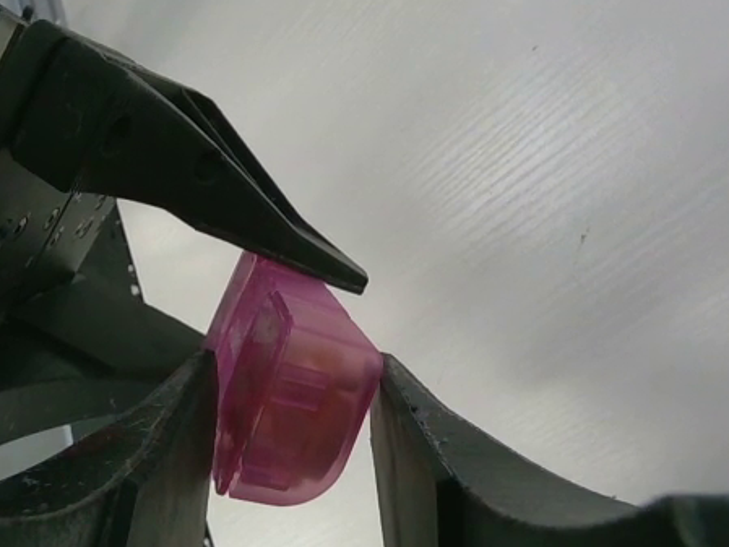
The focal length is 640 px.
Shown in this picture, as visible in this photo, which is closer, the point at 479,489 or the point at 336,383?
the point at 479,489

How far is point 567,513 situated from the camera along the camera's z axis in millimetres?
65

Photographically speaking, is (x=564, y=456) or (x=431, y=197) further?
(x=431, y=197)

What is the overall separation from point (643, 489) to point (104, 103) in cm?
22.1

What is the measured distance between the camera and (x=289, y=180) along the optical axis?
1.209 ft

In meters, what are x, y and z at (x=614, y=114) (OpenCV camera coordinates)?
(0.098, -0.063, 0.260)

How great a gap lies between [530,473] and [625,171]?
7.82 inches

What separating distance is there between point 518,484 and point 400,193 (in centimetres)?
24.9

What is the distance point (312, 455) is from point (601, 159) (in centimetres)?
18.8

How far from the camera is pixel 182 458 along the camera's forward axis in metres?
0.10

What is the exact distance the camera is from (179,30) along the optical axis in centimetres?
46.3

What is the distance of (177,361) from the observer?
0.591 ft

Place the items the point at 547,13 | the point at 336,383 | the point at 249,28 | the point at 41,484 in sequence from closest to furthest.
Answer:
the point at 41,484, the point at 336,383, the point at 547,13, the point at 249,28

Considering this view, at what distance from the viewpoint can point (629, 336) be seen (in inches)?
9.64

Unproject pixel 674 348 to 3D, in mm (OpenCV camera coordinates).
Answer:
(110, 27, 235)

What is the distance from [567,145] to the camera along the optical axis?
0.27m

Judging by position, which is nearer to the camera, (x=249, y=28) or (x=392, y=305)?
(x=392, y=305)

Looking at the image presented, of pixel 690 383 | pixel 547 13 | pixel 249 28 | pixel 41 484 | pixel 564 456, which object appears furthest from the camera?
pixel 249 28

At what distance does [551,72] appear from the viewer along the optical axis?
0.28 meters

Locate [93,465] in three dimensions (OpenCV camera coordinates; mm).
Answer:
(-36, 25, 80)

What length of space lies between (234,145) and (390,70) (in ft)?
0.53

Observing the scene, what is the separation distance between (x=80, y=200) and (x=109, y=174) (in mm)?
52

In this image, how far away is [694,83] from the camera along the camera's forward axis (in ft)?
0.80
